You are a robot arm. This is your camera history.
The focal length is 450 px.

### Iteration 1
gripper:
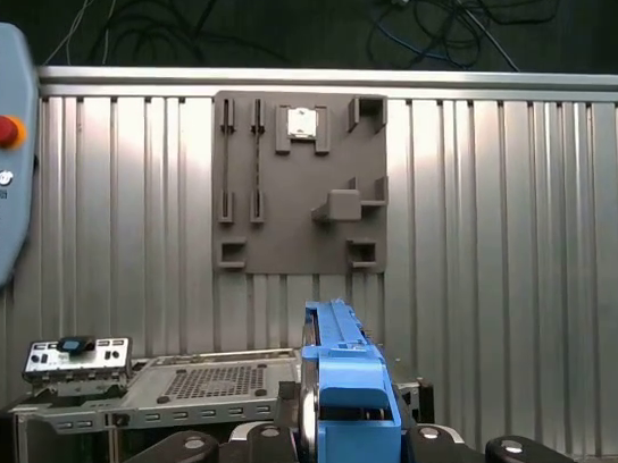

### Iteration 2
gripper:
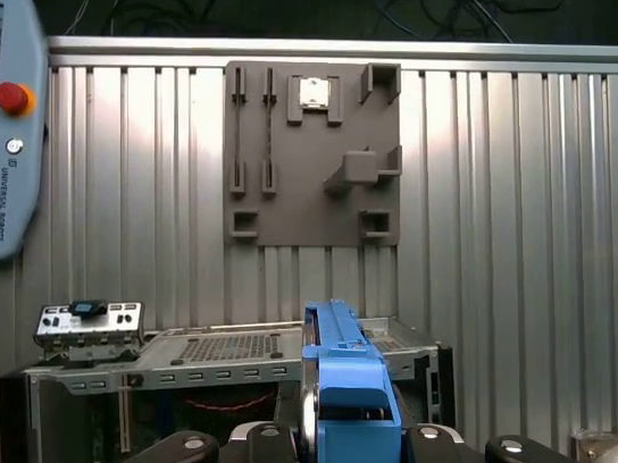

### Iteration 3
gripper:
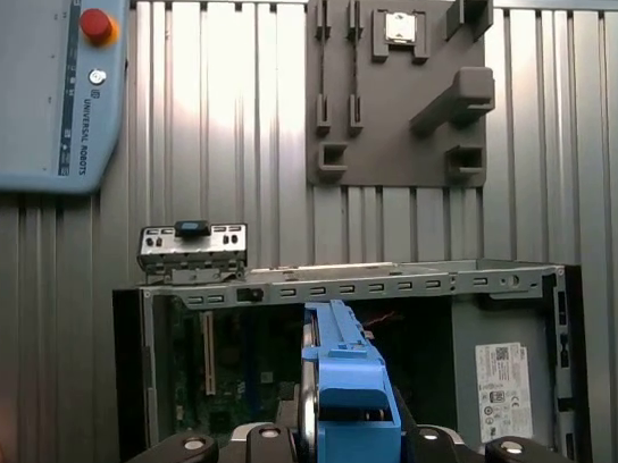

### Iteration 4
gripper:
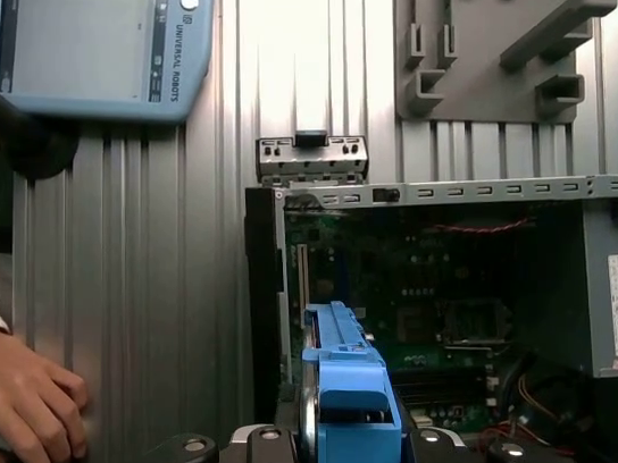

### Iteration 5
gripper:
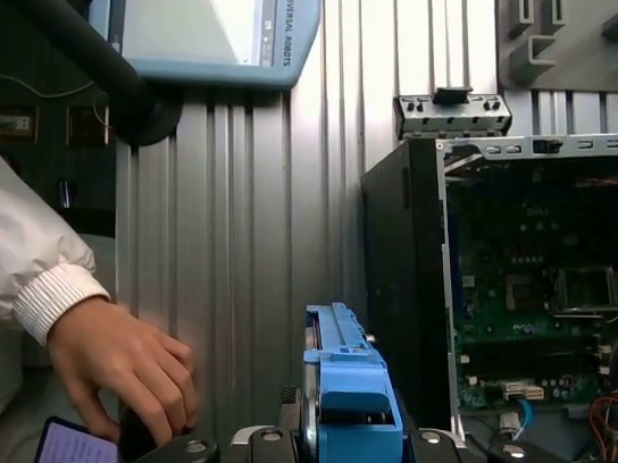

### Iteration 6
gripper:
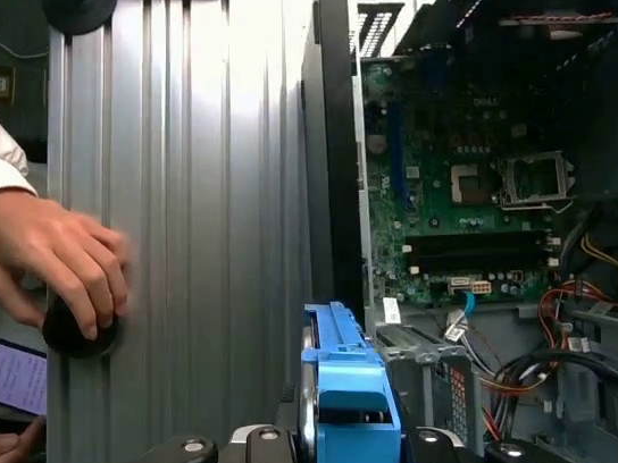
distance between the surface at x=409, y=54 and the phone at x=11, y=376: 61.7 centimeters
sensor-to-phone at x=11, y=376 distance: 56.9 centimeters
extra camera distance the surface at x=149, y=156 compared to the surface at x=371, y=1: 11.1 centimeters
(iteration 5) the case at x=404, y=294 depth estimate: 33.8 centimeters
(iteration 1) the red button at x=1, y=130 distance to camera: 46.2 centimeters
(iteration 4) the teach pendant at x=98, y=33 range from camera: 45.0 centimeters
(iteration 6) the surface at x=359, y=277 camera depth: 28.4 centimeters
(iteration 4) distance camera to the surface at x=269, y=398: 30.9 centimeters
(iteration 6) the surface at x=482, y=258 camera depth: 44.7 centimeters
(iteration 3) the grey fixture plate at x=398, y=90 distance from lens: 51.4 centimeters
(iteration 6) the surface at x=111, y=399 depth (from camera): 43.8 centimeters
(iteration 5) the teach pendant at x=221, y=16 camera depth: 44.7 centimeters
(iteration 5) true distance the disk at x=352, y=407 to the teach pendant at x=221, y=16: 43.2 centimeters
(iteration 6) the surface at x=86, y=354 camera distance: 40.8 centimeters
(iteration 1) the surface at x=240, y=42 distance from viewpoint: 136.7 centimeters
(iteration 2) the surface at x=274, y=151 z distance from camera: 52.5 centimeters
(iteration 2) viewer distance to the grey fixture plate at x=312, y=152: 52.9 centimeters
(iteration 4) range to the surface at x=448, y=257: 47.5 centimeters
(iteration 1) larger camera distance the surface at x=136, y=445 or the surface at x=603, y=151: the surface at x=603, y=151
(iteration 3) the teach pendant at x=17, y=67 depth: 46.1 centimeters
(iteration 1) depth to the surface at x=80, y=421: 34.9 centimeters
